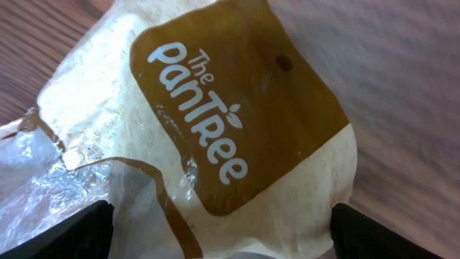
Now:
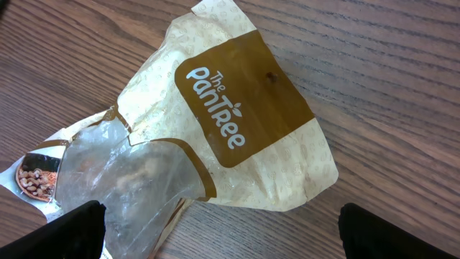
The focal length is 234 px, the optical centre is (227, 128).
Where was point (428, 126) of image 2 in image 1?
out of view
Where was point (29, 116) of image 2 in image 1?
out of view
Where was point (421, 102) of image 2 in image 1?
out of view
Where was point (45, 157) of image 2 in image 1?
out of view
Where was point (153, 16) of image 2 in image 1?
out of view
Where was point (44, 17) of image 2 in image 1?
out of view
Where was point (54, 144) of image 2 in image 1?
out of view
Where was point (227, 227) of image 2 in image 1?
out of view
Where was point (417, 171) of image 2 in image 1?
out of view
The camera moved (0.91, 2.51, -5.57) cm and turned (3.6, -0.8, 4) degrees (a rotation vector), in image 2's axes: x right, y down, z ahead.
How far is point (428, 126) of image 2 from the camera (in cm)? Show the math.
In image 1: out of view, so can't triangulate
Depth by eye ≈ 15.3 cm
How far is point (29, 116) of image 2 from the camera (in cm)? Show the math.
In image 1: out of view, so can't triangulate
Depth by eye ≈ 20.8 cm
